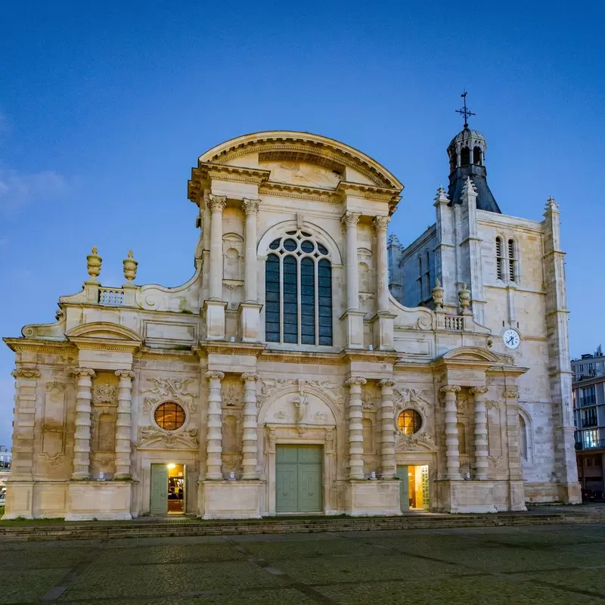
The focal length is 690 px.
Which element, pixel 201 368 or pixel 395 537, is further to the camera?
pixel 201 368

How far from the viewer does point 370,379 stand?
95.3 ft

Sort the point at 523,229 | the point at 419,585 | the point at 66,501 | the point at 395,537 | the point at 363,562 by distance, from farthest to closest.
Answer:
the point at 523,229 → the point at 66,501 → the point at 395,537 → the point at 363,562 → the point at 419,585

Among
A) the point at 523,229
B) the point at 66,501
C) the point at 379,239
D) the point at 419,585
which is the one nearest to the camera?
the point at 419,585

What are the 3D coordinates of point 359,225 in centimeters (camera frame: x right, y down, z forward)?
(263, -353, 3164)

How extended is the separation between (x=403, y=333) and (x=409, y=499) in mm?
7651

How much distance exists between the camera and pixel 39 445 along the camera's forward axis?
2608 cm

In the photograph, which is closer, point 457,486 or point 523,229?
point 457,486

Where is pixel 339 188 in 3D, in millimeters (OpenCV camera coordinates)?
(1683, -5118, 30922)

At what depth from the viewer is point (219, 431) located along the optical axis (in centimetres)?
2675

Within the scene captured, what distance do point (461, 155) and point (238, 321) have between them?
26.5m

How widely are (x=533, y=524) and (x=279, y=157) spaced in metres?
18.6

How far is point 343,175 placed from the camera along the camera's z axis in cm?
3147

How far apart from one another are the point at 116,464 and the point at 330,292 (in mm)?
11694

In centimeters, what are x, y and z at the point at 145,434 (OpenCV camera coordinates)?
(-616, 518, 2700)

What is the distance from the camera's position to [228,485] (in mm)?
26125

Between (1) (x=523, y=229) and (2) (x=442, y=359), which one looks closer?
(2) (x=442, y=359)

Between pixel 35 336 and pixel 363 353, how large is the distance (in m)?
13.2

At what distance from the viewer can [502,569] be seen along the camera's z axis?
13.9 m

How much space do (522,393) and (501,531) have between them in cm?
1941

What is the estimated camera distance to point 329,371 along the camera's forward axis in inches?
1155

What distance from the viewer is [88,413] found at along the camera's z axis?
84.4ft

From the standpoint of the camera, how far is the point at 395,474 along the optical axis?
28.5 meters
